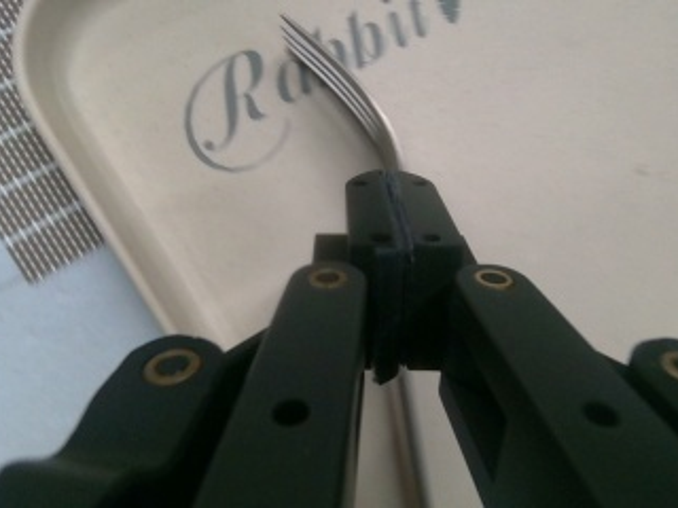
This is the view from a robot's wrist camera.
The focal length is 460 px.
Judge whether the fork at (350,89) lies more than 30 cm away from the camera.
no
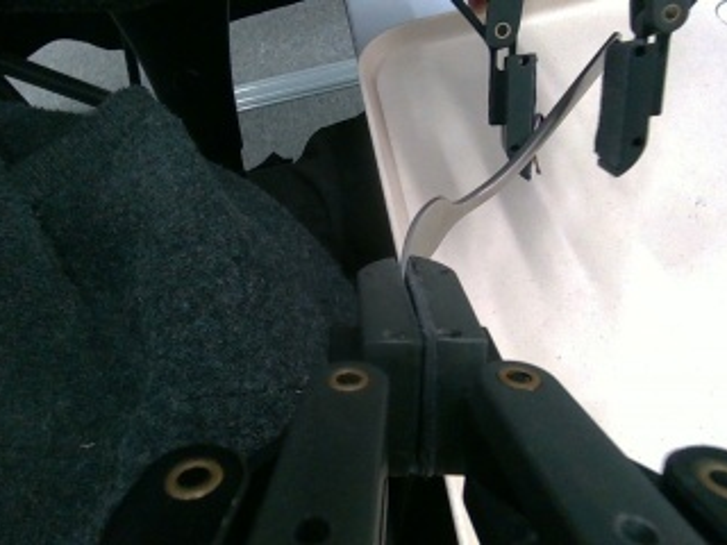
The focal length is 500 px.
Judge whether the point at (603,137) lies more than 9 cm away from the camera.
yes
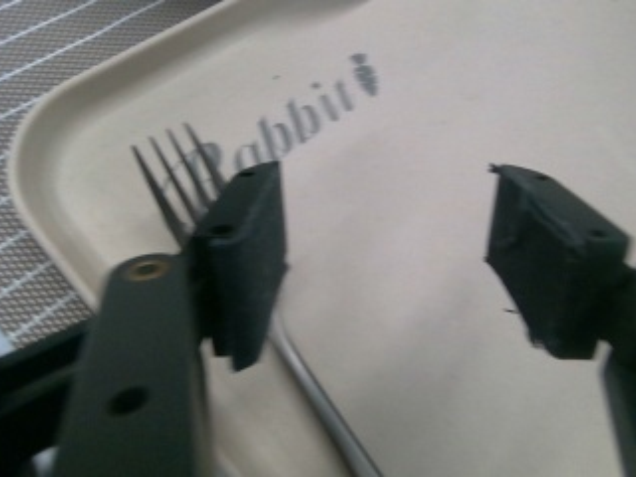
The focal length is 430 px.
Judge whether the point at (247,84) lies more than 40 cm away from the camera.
no
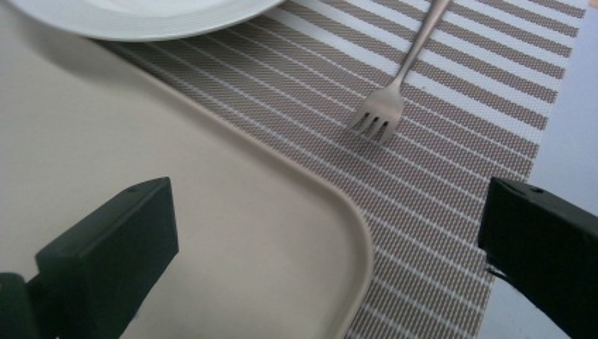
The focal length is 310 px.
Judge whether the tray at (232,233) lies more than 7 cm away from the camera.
yes
